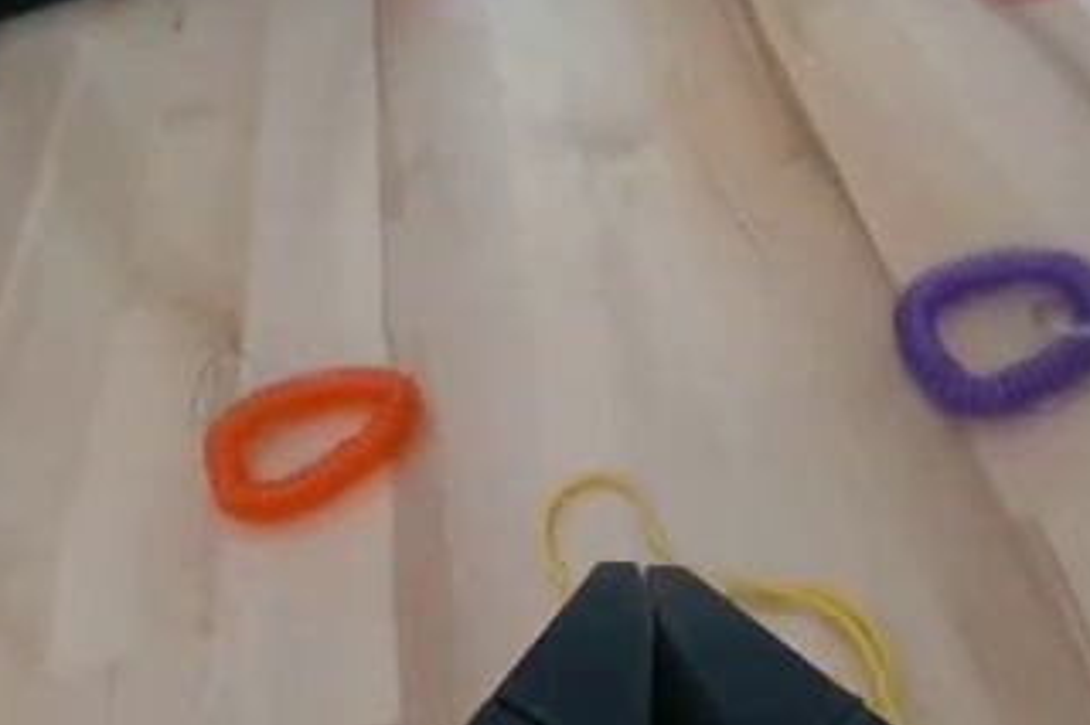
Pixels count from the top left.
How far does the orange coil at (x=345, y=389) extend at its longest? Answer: ~60 millimeters
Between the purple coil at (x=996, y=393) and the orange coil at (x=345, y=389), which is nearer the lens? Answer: the purple coil
